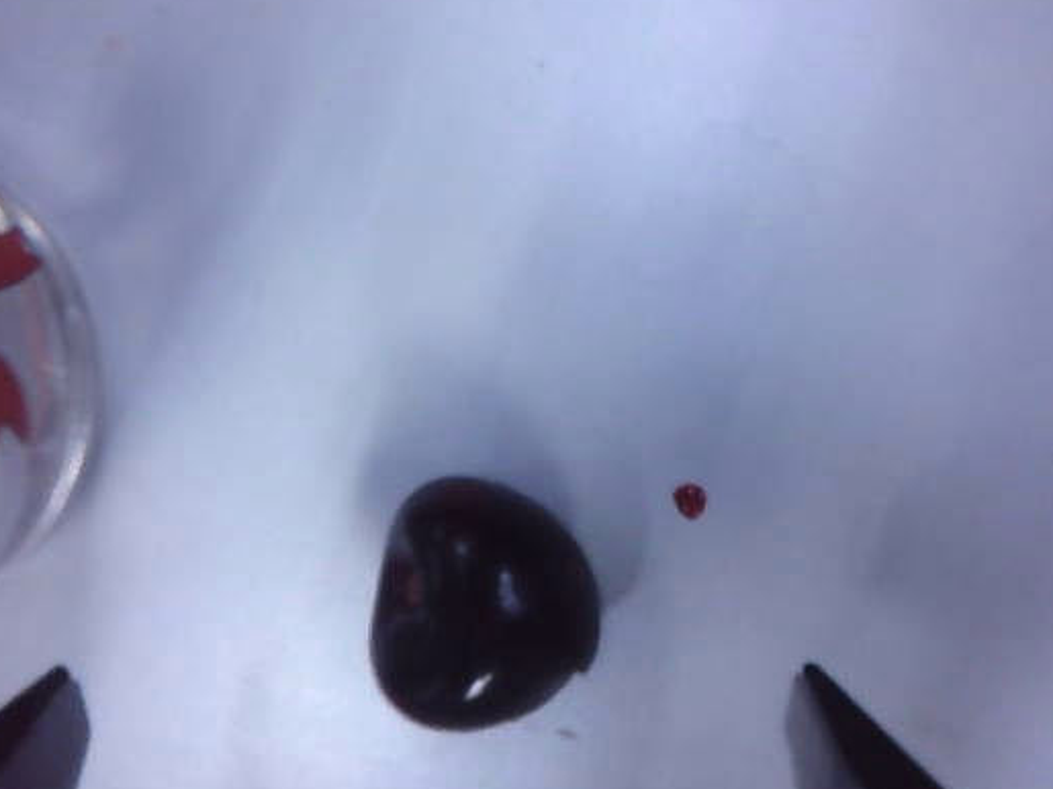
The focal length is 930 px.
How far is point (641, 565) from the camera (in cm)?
12.9
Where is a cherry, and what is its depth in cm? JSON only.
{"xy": [485, 620], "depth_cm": 11.1}
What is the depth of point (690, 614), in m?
0.128
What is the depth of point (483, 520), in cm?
11.5
